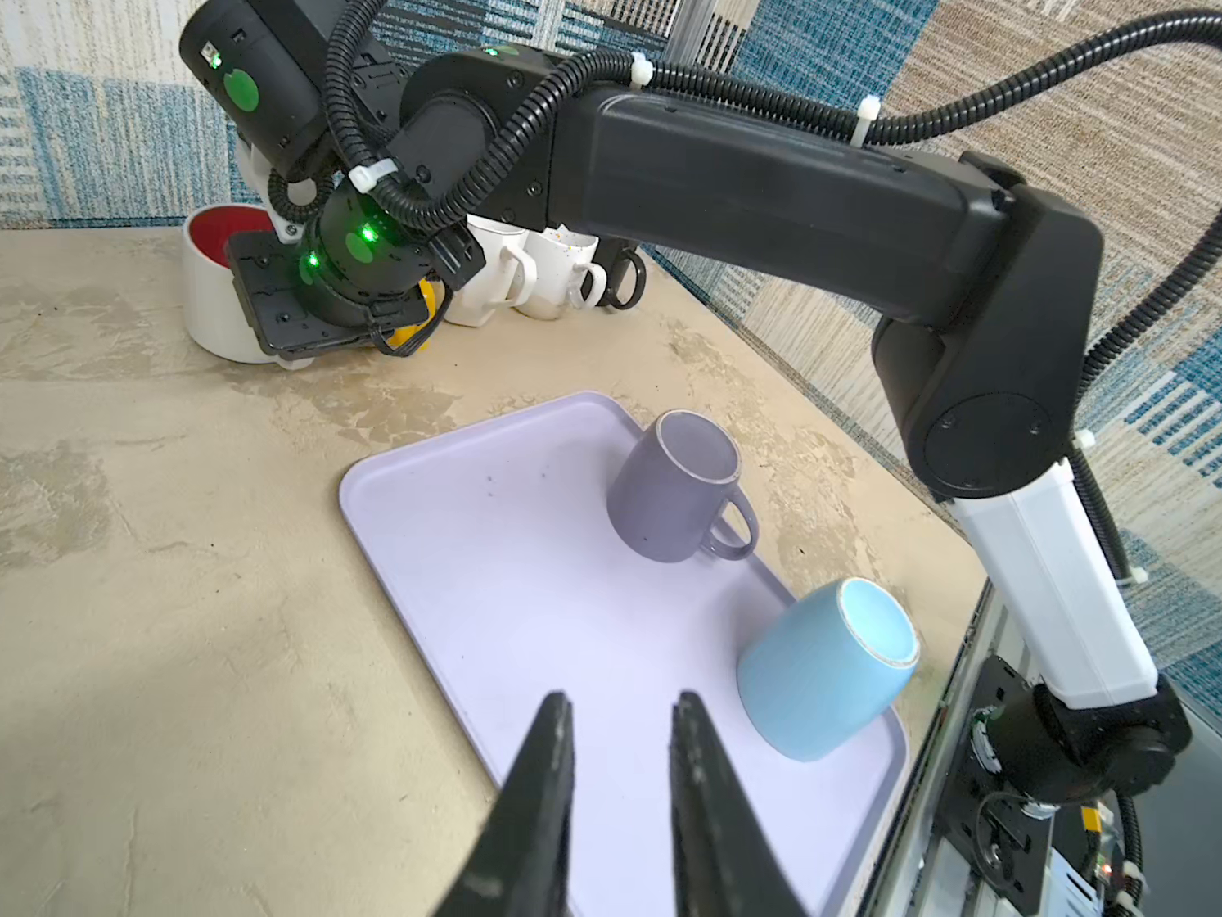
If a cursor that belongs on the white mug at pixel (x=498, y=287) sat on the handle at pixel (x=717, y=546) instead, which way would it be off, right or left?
right
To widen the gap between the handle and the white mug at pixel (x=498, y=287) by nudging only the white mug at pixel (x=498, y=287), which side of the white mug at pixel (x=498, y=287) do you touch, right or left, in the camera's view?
right
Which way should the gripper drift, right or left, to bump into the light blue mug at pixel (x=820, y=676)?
right
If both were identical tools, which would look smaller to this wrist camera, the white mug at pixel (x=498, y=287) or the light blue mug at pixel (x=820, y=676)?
the white mug
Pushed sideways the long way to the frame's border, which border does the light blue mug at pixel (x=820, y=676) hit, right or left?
left
